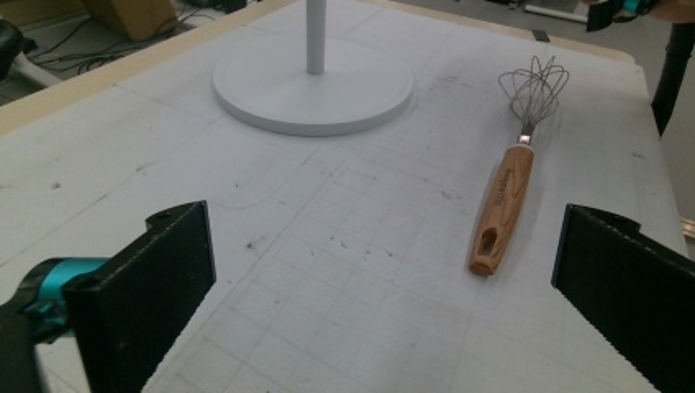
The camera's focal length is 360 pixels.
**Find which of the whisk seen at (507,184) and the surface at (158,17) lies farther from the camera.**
the surface at (158,17)

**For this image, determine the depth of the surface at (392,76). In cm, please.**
38.1 centimetres

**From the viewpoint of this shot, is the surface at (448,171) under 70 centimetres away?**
yes

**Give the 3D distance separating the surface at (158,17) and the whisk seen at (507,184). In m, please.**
2.301 metres

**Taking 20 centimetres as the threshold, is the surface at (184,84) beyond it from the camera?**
yes

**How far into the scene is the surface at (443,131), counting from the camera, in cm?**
33.2 centimetres

